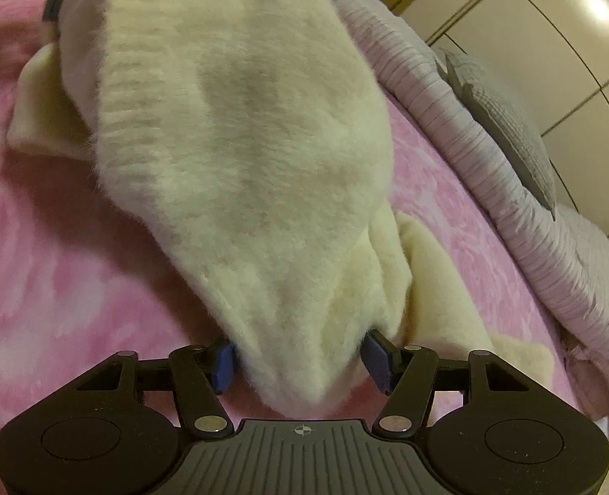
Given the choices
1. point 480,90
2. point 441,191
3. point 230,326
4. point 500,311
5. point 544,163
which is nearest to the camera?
point 230,326

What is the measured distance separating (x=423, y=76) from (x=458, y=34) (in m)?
1.488

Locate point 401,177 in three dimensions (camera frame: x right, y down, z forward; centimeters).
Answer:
(11.0, -8.0, 34.2)

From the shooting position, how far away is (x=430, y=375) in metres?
0.077

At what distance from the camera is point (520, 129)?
558mm

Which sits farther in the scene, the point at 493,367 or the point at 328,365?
the point at 328,365

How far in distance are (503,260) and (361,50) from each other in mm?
475

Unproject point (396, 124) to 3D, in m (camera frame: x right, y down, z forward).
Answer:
(0.141, -0.190, 0.446)

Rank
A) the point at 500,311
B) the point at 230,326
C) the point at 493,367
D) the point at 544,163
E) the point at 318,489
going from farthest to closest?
the point at 544,163 → the point at 500,311 → the point at 230,326 → the point at 493,367 → the point at 318,489

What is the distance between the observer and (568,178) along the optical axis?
4.724 feet

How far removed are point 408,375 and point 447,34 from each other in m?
2.080

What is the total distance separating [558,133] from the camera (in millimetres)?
1363

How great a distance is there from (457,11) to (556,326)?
1806 mm

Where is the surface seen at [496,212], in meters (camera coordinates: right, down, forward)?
(0.382, -0.072, 0.541)

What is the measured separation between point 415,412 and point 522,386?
0.034 metres

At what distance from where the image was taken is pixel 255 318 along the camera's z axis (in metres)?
0.116

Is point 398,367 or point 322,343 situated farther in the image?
point 322,343

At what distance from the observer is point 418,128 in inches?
20.34

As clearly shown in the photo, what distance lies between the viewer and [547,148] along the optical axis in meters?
1.447

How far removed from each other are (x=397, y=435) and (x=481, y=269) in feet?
1.226

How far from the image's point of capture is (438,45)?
4.958ft

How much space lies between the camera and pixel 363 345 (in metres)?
0.126

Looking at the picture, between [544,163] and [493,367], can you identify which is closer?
[493,367]
